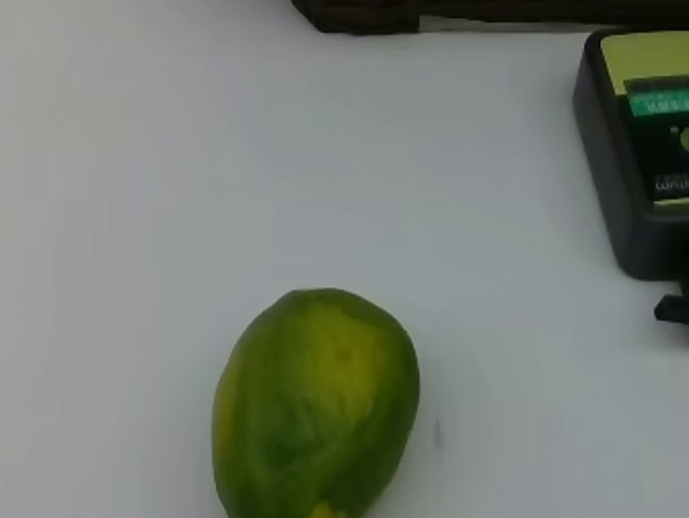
Question: Which sits further from the lens, point (x=437, y=311) or point (x=254, y=348)?
Answer: The farther one is point (x=437, y=311).

Question: What depth would a depth sensor at the camera report for point (x=284, y=280)?
Answer: Close to 0.455 m.

Question: Tell me if point (x=472, y=301) is nearer to the camera than 1 m.
Answer: yes

Question: camera to point (x=284, y=434) distance pls
Answer: Approximately 0.354 m.

Question: Does point (x=443, y=225) fall at a range of less than 0.2 m from the camera?
Answer: no

Question: Depth estimate for point (x=206, y=91), please.
Answer: 0.513 m, roughly.

Question: Based on this photo, what's the distance between point (x=206, y=91) and point (x=437, y=311)?
Answer: Estimated: 0.140 m.

